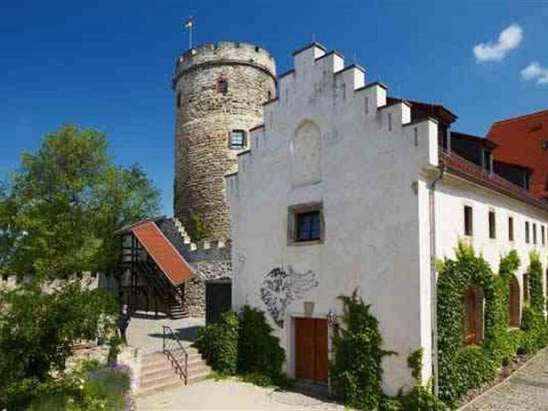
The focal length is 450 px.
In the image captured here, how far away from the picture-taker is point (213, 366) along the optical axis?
1482 cm

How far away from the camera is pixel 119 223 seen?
38218 mm

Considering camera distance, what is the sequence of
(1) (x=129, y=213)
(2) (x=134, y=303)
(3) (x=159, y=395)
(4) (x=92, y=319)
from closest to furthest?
(4) (x=92, y=319) → (3) (x=159, y=395) → (2) (x=134, y=303) → (1) (x=129, y=213)

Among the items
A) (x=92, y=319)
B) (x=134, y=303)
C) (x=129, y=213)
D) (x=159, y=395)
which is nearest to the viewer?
(x=92, y=319)

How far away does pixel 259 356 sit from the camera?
47.4 ft

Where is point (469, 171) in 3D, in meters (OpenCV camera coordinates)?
(6.30, -1.12, 15.36)

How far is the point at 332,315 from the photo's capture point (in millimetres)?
12911

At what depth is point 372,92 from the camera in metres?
12.4

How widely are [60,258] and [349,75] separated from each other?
27.0 meters

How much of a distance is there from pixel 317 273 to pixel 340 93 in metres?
5.25

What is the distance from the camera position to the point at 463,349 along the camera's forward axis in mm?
13092

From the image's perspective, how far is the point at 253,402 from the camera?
39.7ft

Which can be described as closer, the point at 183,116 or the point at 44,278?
the point at 44,278

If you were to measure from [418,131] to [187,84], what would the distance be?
24297mm

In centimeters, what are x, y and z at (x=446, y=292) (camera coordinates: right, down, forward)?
(445, 226, 1224)

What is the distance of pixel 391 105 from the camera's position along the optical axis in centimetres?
1211

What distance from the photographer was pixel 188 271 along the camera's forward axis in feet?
86.2

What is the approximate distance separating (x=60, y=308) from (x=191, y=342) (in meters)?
6.57

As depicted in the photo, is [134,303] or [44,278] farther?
[134,303]

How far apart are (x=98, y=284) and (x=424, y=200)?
1077 inches

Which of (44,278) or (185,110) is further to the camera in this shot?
(185,110)

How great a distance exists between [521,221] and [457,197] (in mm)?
7136

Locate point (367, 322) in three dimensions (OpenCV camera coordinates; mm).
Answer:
(2430, 3079, 12129)
